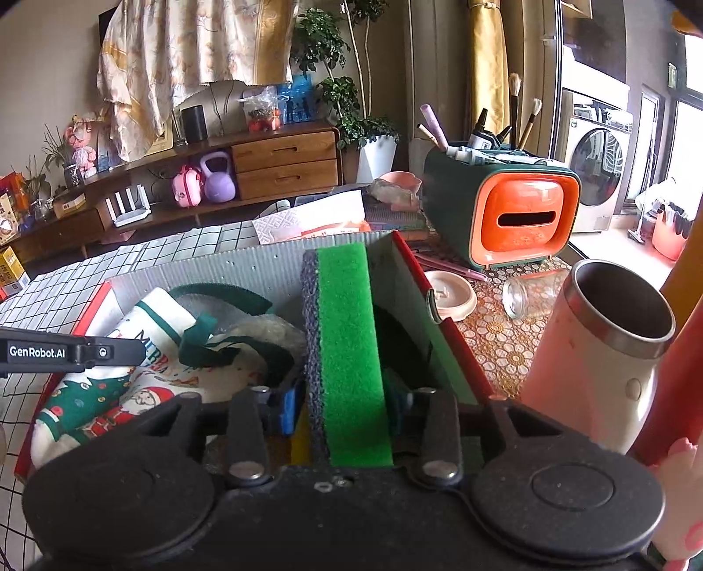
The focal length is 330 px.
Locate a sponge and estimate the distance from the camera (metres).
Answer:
(346, 352), 0.118 metres

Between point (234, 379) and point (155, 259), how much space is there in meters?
0.427

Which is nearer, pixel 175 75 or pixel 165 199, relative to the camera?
pixel 175 75

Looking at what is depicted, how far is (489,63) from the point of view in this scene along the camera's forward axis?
41.09 inches

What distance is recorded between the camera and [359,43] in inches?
50.92

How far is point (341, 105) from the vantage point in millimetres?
1470

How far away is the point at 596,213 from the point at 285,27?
6.737ft

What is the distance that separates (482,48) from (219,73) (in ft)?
4.205

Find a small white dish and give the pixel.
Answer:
(453, 298)

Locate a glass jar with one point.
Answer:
[522, 293]

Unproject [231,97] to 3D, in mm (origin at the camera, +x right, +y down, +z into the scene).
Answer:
(-649, -1146, 1525)

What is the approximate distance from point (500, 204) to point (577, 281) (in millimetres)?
189

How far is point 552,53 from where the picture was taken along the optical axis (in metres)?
0.890

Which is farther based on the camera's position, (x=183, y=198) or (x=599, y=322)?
(x=183, y=198)

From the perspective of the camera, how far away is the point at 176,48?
115.2cm

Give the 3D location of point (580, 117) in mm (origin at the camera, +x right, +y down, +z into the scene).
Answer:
(1196, -923, 1147)

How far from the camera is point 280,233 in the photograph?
13.45 inches

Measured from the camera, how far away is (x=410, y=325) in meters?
0.249

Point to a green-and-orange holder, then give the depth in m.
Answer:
[505,206], 0.340 m

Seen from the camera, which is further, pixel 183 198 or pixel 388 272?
pixel 183 198

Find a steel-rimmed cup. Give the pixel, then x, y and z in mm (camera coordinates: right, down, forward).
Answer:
[614, 334], at (147, 19, 133)

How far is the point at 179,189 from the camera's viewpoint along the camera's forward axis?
1477mm
